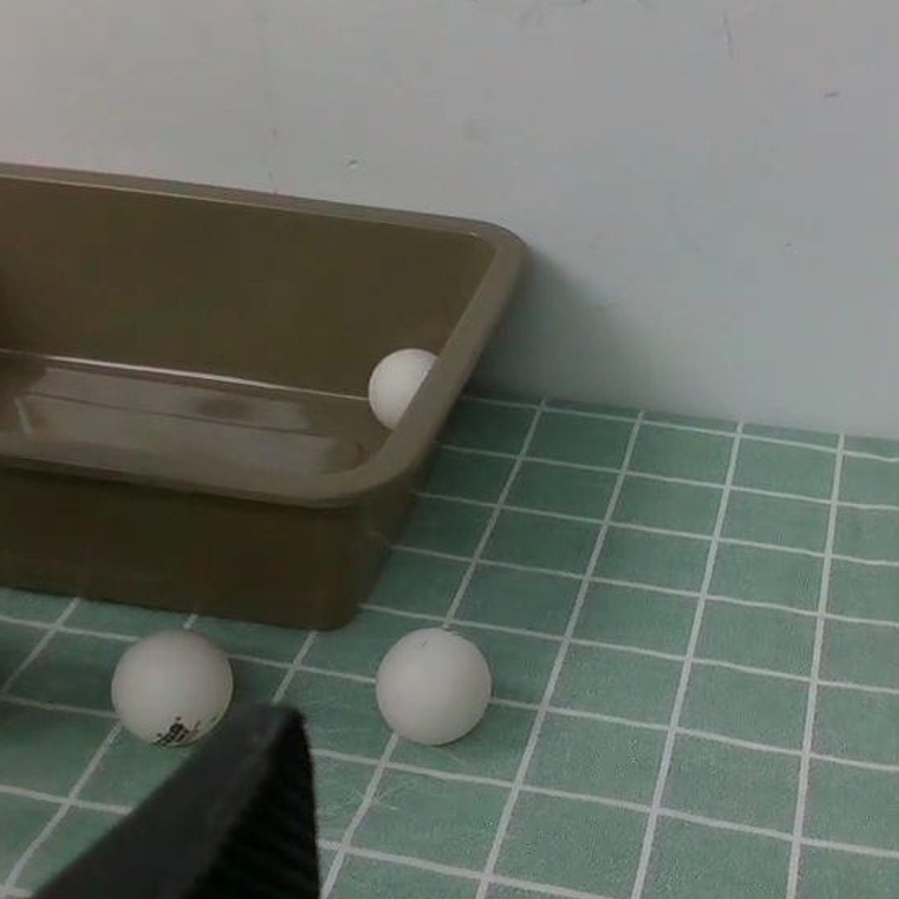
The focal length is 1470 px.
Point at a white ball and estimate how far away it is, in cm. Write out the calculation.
Position in the image: (429, 673)
Edge pixels: (433, 629), (433, 745)
Span in the image = 745 - 629 = 116 px
True span ~ 4.0 cm
Distance from the camera = focal length * true span / span in the image = 1470 * 4.0 / 116 = 50.7 cm
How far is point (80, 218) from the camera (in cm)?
69.8
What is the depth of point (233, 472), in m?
0.510
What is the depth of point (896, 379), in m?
0.684
